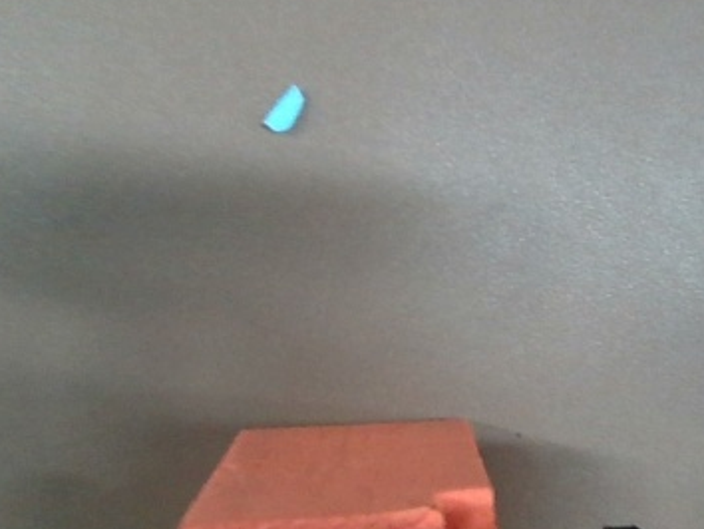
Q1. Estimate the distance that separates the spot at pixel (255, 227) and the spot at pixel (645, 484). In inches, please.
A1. 4.8

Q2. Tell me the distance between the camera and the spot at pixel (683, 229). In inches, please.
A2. 7.5

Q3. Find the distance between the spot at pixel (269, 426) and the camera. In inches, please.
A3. 7.9

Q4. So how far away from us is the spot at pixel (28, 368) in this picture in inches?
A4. 8.0

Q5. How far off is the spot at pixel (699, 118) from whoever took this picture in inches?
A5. 7.4

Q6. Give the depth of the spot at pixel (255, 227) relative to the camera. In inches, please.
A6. 7.7

